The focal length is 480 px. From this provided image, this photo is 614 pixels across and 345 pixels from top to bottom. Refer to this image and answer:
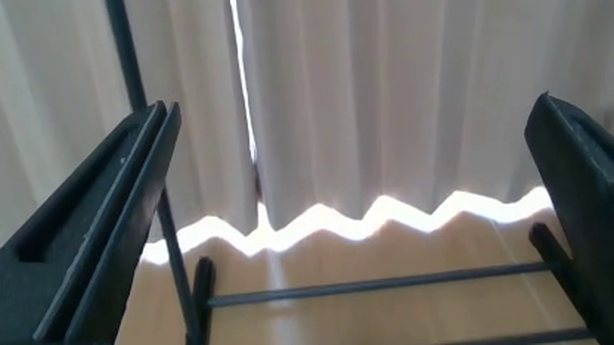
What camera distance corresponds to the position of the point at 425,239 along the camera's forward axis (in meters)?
1.15

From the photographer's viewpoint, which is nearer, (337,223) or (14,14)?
(14,14)

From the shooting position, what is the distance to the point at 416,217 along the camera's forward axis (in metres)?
1.19

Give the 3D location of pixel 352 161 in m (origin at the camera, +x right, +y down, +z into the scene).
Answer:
(0.099, -0.026, 1.076)

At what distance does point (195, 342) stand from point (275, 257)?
0.867ft

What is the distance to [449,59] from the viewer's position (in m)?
0.95

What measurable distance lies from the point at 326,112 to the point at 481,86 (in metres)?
0.34

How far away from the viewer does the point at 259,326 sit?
98.9cm

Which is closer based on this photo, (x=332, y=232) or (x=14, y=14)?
(x=14, y=14)

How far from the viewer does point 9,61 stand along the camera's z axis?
2.998ft

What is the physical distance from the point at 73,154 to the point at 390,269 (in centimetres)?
73.2

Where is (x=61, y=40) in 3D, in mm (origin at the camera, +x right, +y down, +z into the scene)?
(-470, -252, 901)

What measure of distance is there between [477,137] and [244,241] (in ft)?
1.96

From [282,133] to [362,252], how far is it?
1.114ft

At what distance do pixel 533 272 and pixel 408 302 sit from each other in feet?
0.95

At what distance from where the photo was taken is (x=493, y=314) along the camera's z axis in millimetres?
974

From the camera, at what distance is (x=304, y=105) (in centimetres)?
101.1

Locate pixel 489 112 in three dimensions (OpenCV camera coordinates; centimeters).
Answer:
(39.8, -13.2, 103.8)

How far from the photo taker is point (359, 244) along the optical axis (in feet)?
3.77

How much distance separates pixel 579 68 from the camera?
3.218 feet
